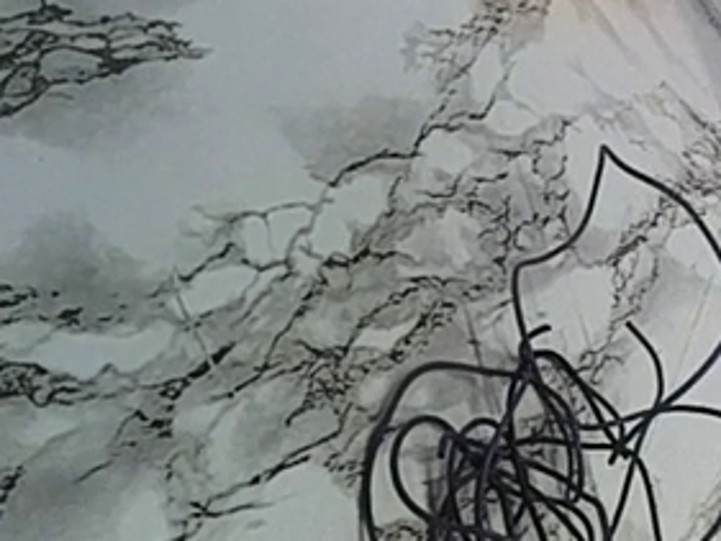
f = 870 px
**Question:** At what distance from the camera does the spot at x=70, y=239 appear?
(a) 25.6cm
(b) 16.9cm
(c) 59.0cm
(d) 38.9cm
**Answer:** b

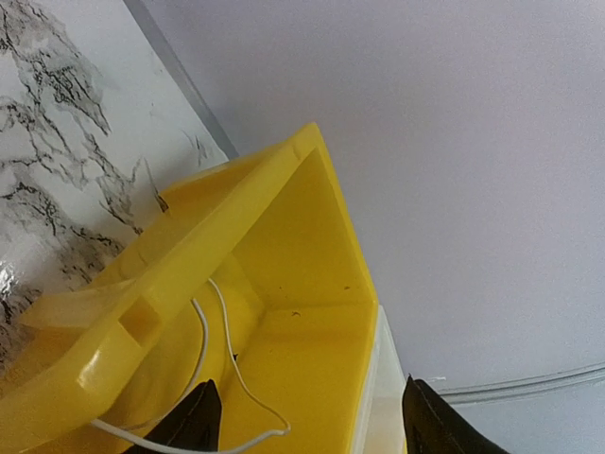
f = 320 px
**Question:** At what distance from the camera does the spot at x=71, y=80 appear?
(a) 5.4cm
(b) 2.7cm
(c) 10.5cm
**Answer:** c

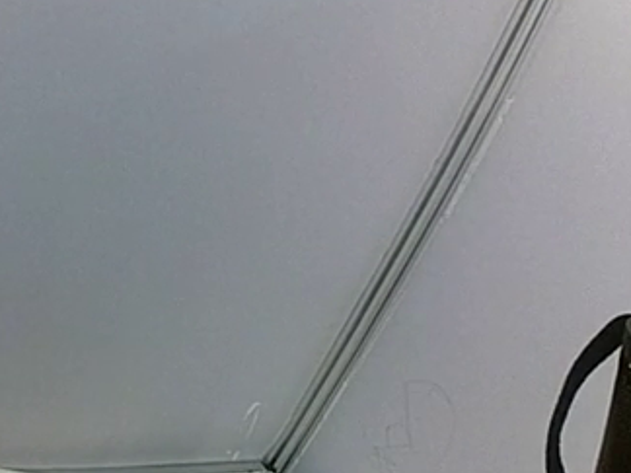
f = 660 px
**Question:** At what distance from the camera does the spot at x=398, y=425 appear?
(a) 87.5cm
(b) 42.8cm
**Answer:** a

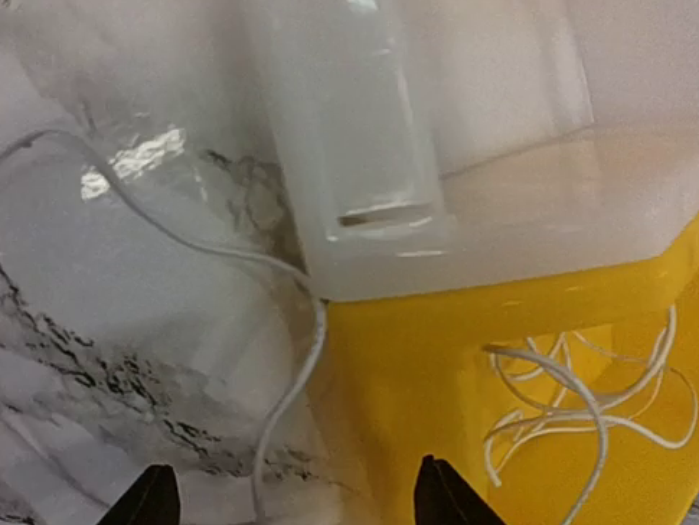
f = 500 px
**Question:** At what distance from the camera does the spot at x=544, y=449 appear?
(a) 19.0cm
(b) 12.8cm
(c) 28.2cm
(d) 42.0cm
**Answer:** a

